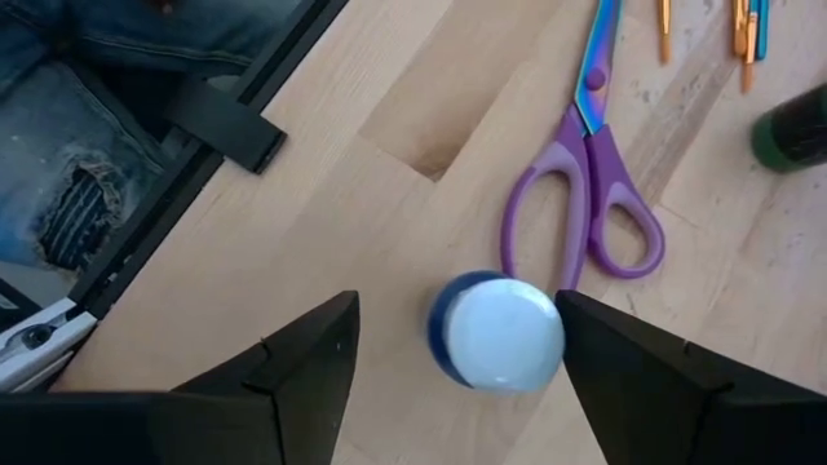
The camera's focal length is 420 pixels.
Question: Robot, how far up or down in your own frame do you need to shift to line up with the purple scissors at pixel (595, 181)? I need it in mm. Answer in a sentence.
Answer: Viewed through the wrist-mounted camera, the purple scissors at pixel (595, 181) are displaced vertically from the gripper's boresight by 11 mm up.

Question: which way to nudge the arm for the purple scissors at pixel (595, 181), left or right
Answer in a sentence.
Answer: To center on the purple scissors at pixel (595, 181), the arm must translate right.

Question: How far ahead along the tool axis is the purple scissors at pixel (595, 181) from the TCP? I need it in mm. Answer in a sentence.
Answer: For the fingertips to be even with the purple scissors at pixel (595, 181), the arm must advance 98 mm.

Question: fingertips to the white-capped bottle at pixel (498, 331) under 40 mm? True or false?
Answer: true

